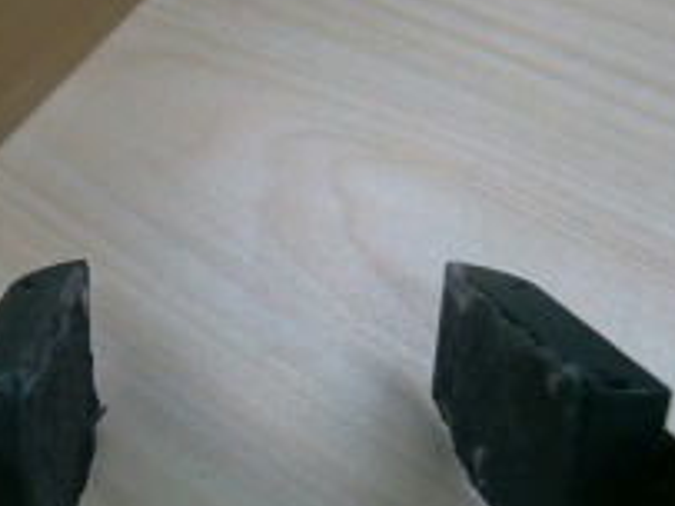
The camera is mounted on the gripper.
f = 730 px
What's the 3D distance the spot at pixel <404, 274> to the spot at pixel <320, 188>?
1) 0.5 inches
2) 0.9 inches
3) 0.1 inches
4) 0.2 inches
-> 2
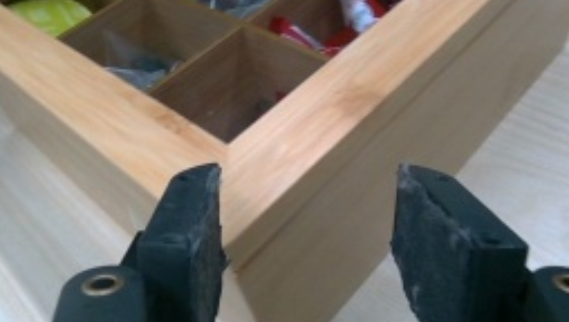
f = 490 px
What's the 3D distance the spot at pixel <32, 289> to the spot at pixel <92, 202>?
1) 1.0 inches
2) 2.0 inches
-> 2
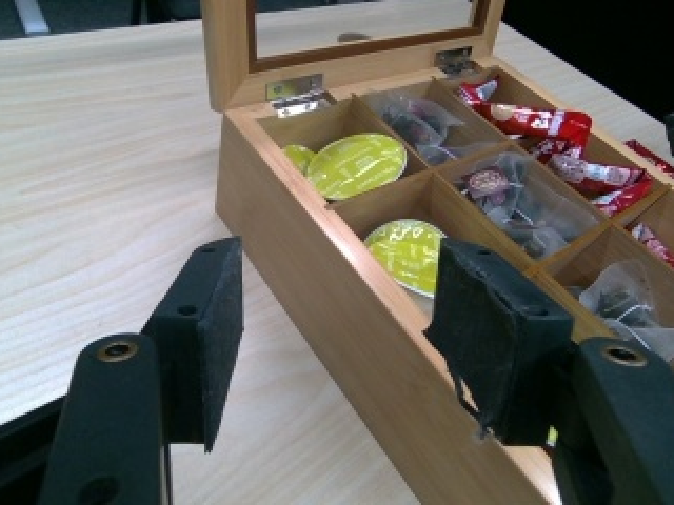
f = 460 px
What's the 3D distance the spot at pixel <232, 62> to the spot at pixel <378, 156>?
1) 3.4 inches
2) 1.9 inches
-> 1
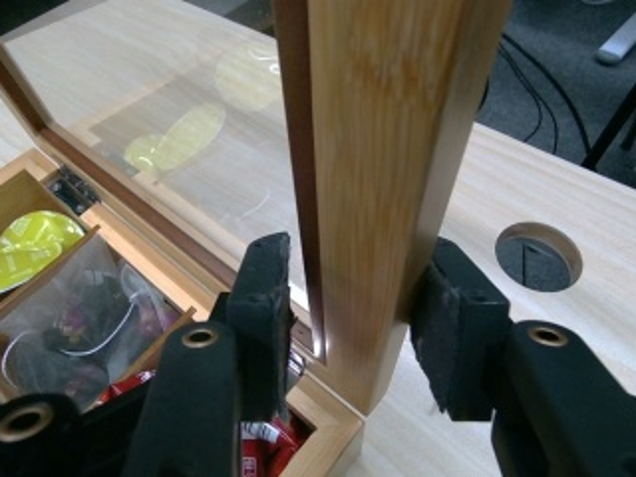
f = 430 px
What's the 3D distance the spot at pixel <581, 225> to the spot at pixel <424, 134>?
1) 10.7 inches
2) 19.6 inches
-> 1
